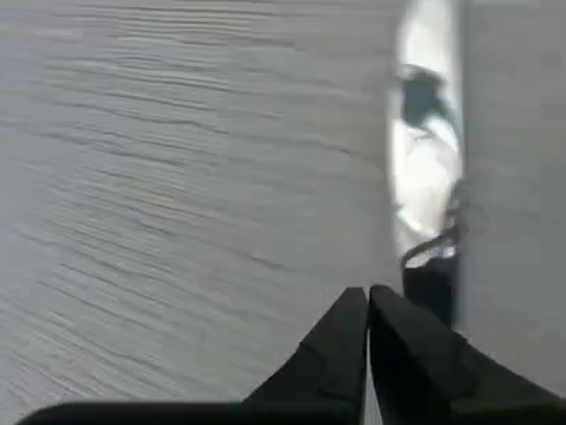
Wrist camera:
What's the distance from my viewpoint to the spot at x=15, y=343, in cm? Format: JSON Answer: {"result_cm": 22.4}
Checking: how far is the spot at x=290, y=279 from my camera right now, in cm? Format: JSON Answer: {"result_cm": 15.5}
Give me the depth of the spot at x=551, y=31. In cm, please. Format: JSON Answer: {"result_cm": 12.0}
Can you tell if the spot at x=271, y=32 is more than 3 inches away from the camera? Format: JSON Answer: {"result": true}
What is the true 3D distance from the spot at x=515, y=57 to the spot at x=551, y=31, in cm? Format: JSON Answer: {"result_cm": 1.1}
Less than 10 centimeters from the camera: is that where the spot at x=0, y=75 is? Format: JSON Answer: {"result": false}
